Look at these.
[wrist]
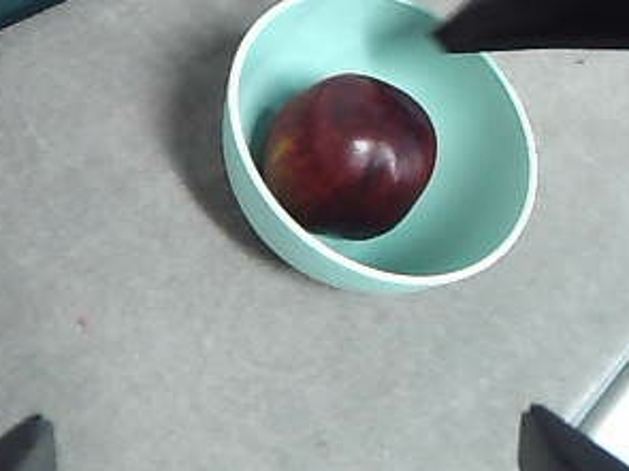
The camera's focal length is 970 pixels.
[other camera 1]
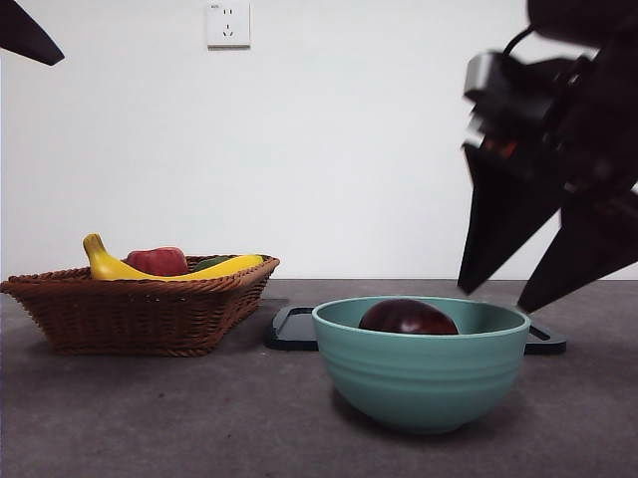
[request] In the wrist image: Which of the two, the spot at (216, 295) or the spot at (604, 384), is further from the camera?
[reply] the spot at (604, 384)
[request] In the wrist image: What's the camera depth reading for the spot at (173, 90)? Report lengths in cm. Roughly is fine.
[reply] about 38 centimeters
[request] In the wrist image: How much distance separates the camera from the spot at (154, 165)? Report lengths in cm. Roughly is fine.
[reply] about 37 centimeters
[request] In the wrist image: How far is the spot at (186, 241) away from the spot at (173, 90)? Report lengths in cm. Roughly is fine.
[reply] about 6 centimeters
